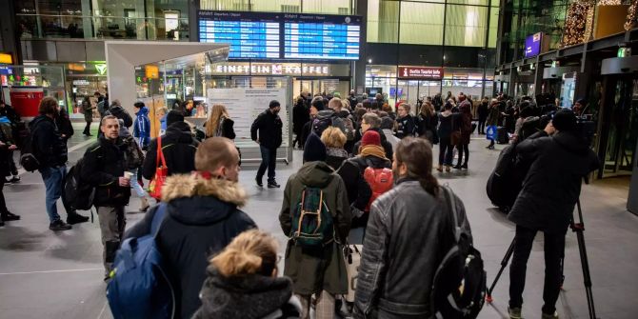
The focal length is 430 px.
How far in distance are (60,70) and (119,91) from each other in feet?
45.7

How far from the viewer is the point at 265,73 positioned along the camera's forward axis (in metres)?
15.4

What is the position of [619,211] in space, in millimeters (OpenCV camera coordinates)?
(4913, 856, 6992)

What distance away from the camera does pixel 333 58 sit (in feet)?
47.2

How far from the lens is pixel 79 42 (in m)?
19.6

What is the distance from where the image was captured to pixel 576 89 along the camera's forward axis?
32.3 feet

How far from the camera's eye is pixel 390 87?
22.5 metres

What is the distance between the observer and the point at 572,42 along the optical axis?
11648 mm

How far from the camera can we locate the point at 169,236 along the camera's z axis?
1.78 m

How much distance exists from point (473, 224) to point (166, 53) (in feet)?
21.2

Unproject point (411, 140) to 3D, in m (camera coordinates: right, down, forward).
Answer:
(0.50, -0.10, 2.32)

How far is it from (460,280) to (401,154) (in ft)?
2.31

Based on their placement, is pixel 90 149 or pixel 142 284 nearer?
pixel 142 284

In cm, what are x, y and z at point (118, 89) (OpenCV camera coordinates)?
(-382, -132, 815)

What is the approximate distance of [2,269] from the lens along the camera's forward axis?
468 centimetres

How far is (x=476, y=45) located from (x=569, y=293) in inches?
843

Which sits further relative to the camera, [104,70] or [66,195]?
[104,70]

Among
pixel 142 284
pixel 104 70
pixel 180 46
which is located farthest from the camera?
pixel 104 70

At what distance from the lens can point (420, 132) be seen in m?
9.82

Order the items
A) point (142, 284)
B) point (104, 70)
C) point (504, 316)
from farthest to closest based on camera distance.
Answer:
point (104, 70) → point (504, 316) → point (142, 284)

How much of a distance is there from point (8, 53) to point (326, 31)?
13511 mm

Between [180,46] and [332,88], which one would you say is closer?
[180,46]

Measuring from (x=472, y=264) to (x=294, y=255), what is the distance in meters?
1.47
